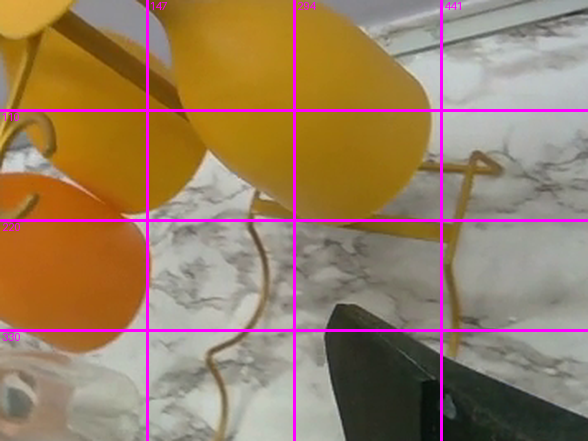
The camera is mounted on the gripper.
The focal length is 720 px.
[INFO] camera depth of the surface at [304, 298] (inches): 20.8
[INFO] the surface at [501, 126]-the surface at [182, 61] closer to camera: surface at [182, 61]
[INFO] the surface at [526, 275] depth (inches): 18.1
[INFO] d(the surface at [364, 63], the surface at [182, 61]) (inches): 2.7
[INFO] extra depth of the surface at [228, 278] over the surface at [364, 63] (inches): 11.2
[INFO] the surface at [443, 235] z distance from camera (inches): 17.3
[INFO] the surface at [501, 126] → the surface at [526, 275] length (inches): 4.0
